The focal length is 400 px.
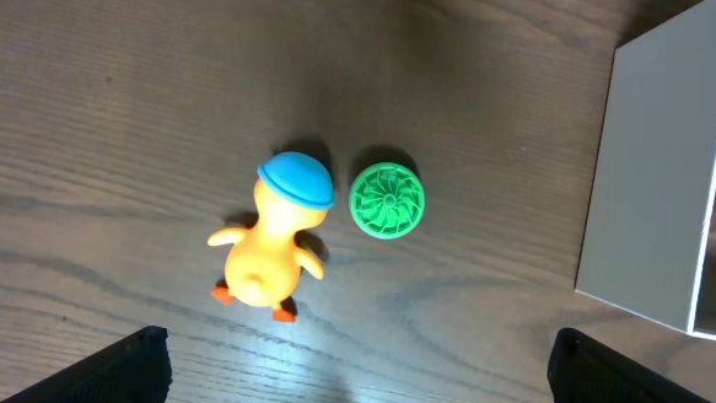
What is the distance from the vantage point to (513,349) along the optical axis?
0.987 feet

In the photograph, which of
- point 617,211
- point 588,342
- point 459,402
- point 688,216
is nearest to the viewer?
point 588,342

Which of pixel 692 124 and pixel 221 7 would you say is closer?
pixel 692 124

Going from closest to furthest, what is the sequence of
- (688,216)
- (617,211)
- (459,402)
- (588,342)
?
(588,342), (688,216), (617,211), (459,402)

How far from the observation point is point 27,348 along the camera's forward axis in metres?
0.28

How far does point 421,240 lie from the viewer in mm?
297

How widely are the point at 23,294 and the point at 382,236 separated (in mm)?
264

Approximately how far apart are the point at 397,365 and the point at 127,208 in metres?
0.23

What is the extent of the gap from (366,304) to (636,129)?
22.0 centimetres

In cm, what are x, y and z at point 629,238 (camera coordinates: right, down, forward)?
(17.4, 2.4, 25.5)

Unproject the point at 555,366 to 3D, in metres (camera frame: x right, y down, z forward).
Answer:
(0.046, 0.039, 0.092)

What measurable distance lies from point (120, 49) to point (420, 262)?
26.8 cm

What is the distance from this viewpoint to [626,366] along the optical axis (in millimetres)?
72

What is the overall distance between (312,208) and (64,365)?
224 mm

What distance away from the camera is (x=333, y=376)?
0.29 meters

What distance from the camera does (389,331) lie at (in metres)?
0.30

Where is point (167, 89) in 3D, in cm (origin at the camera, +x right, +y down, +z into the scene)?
(-13.9, -8.2, 28.9)

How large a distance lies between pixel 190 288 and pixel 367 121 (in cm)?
17.9

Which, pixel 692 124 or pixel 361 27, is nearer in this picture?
pixel 692 124

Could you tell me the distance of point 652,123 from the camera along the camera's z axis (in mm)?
253

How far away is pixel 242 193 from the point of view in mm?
291

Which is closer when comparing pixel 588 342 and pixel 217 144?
pixel 588 342

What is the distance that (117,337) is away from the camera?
287 mm
